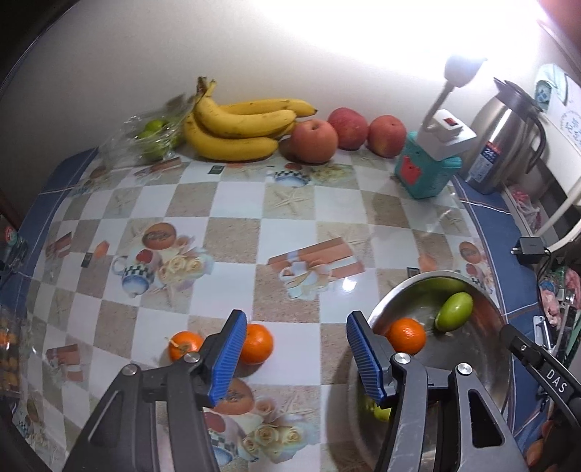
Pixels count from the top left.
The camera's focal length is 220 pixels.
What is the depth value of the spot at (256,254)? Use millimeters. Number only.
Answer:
246
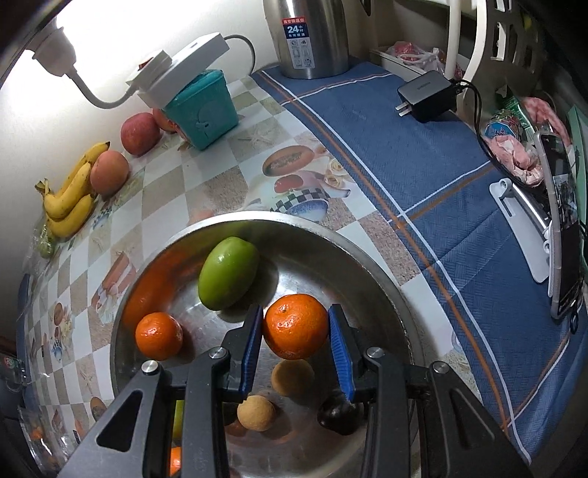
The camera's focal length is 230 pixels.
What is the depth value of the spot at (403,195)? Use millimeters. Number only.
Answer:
176
